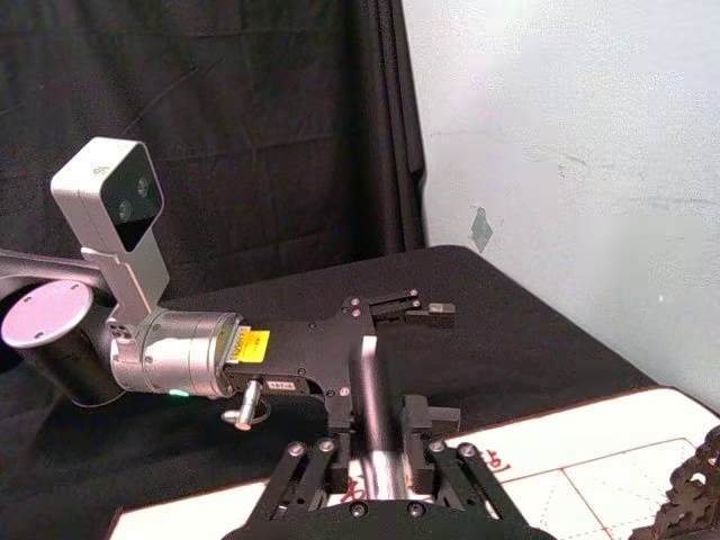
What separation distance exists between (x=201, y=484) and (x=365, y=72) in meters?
0.761

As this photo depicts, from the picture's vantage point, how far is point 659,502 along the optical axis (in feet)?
0.973

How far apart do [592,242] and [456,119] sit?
1.124ft

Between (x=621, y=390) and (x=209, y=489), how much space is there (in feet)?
1.206

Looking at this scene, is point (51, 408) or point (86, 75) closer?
point (51, 408)

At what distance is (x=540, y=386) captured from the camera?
41.8cm

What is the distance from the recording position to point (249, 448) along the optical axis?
0.398 meters

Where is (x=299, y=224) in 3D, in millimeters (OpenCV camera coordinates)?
(-118, -94, 914)

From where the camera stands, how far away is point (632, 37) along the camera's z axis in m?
0.370

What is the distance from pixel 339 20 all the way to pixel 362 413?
85.9 cm

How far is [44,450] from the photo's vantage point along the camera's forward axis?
1.434ft

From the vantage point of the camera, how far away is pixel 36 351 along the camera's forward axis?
0.280 meters

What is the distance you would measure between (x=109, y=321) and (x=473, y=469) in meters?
0.238

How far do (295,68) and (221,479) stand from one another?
2.349 ft

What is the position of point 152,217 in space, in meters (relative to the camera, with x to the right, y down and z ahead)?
(-0.108, -0.028, 0.234)

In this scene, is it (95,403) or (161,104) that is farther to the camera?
(161,104)

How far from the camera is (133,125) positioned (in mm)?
740

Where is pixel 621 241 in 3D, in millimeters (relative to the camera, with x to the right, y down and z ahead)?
(256, -28, 426)

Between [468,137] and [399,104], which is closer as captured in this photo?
[468,137]

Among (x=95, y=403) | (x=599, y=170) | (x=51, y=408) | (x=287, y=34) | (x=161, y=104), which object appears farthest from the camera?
(x=287, y=34)

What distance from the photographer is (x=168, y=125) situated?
2.500 feet

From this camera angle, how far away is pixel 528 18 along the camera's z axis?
19.35 inches

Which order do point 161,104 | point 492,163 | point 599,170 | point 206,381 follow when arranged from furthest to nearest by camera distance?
1. point 161,104
2. point 492,163
3. point 599,170
4. point 206,381
